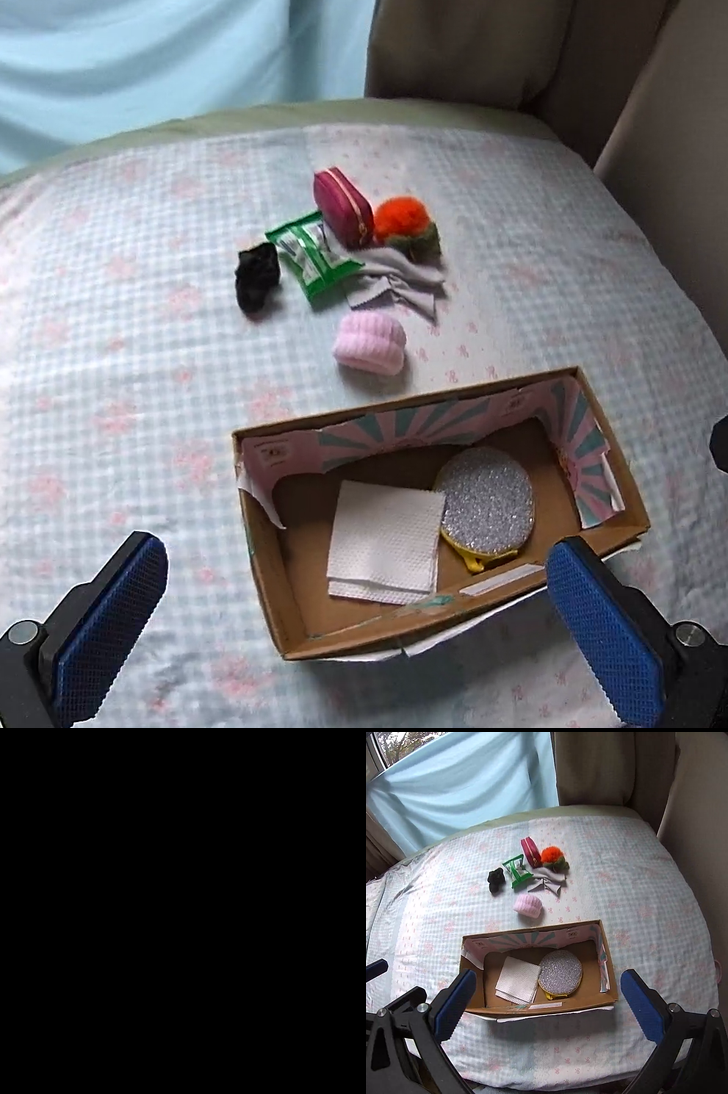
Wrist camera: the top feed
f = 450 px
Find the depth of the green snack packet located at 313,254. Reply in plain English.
Roughly 49.1 centimetres from the viewpoint.

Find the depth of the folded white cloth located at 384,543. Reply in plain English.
Roughly 39.6 centimetres from the viewpoint.

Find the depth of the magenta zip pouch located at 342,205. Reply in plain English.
Roughly 49.9 centimetres from the viewpoint.

